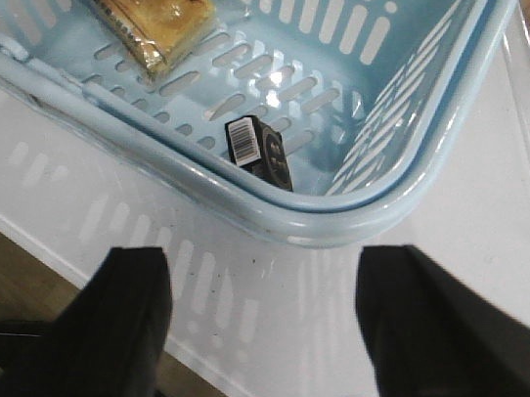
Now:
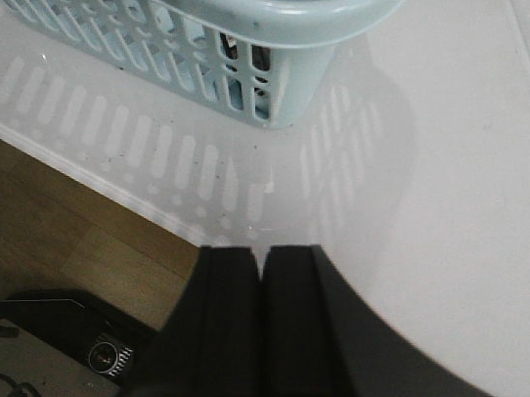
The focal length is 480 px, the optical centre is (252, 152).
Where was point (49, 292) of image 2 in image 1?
[30, 324]
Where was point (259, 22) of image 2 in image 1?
[271, 230]
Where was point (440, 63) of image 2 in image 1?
[446, 184]
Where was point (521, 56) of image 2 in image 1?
[527, 184]
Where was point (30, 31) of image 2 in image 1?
[38, 116]
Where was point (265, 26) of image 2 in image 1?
[276, 233]
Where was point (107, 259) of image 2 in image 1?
hidden
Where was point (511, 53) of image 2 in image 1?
[517, 180]
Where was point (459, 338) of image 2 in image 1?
out of view
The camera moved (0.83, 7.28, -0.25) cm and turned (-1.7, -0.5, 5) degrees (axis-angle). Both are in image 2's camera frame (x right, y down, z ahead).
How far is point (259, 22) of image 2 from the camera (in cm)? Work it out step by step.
In image 1: (271, 230)
Lens distortion: small
With the camera's turn undone = (271, 230) rotated by (1.7, 0.5, -5) degrees = (281, 213)
Disparity in y = 213 - 22 = 191 px
Pixels from centre = 213 - 152 = 61 px
Depth = (focal length · move down - pixels from centre · move ahead) / disparity = (480 · 7.28 - 61 · (-0.25)) / 191 = (3494.4 - (-15.25)) / 191 = 3509.65 / 191 = 18.4 cm
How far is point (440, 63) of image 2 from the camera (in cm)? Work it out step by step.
In image 1: (446, 184)
Lens distortion: small
With the camera's turn undone = (446, 184) rotated by (1.7, 0.5, -5) degrees = (452, 153)
Disparity in y = 153 - 63 = 90 px
Pixels from centre = 153 - 152 = 1 px
Depth = (focal length · move down - pixels from centre · move ahead) / disparity = (480 · 7.28 - 1 · (-0.25)) / 90 = (3494.4 - (-0.25)) / 90 = 3494.65 / 90 = 38.8 cm
